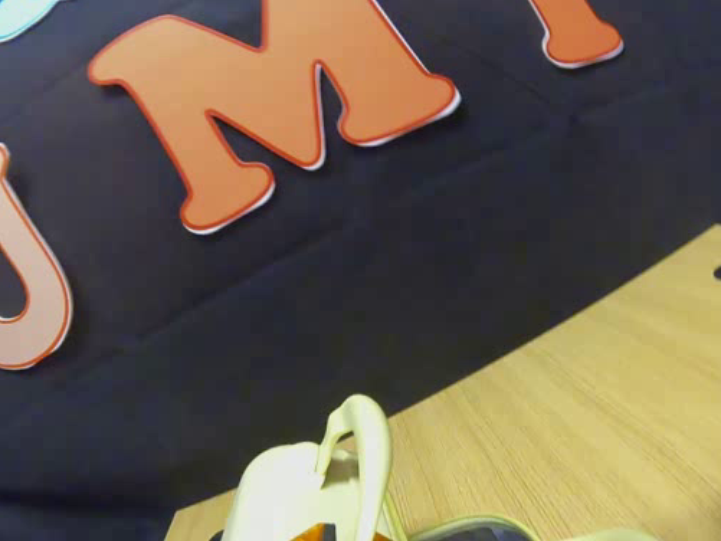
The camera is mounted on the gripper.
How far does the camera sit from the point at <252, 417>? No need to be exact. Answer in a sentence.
It's roughly 645 millimetres from the lens.
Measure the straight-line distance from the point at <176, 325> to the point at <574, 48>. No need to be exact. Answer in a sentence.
That's roughly 733 millimetres.
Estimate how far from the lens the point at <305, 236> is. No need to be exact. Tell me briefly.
587 millimetres, roughly.
